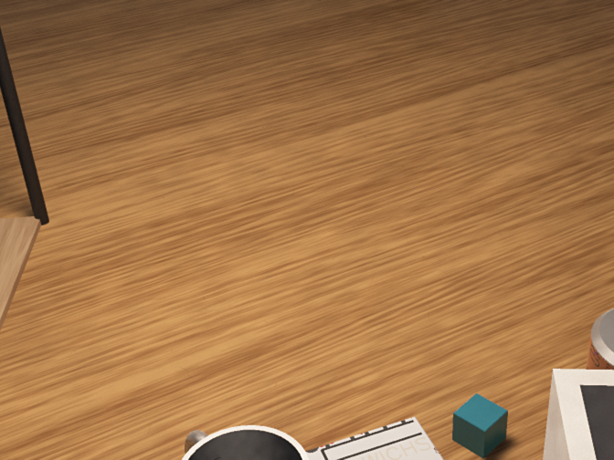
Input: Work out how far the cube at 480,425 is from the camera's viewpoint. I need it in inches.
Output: 22.9
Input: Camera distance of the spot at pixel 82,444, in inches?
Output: 24.7
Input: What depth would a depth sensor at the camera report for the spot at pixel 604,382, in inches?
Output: 15.8
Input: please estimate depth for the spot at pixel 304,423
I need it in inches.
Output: 24.8
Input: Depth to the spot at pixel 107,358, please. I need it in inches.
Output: 27.6
